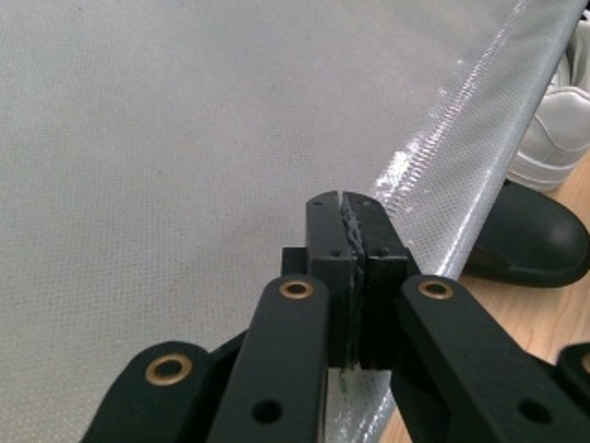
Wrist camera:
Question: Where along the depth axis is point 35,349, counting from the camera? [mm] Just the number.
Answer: 110

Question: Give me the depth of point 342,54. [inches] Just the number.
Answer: 6.8

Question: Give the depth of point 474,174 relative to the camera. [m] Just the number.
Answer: 0.113

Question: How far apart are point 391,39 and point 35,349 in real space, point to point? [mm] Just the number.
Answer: 175

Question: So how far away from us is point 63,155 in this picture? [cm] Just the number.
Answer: 14.9

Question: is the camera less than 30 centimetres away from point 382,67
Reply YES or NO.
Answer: YES

